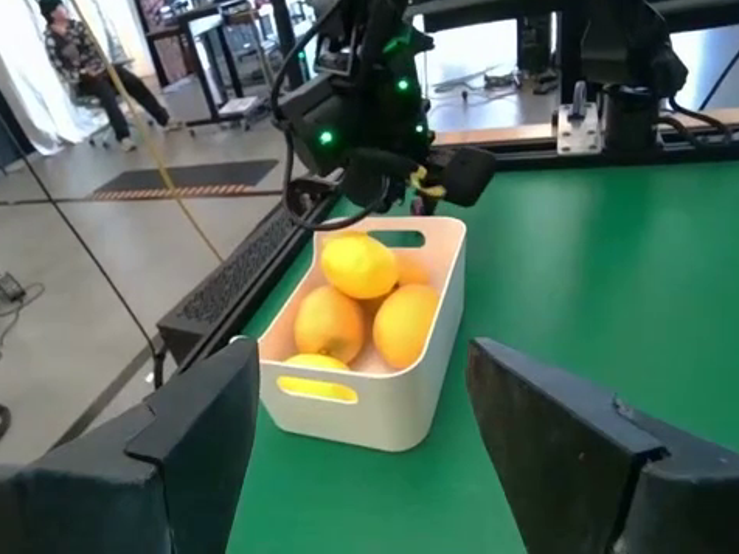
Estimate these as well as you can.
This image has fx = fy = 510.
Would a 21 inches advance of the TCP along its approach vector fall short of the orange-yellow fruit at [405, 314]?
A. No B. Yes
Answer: A. No
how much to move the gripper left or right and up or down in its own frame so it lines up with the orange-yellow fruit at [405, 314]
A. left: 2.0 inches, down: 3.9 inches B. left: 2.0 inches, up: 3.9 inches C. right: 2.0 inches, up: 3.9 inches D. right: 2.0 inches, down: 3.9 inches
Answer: D. right: 2.0 inches, down: 3.9 inches
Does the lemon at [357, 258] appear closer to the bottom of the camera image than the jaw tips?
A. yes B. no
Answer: B. no
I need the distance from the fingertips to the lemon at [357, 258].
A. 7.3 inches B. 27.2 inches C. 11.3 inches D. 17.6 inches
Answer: C. 11.3 inches
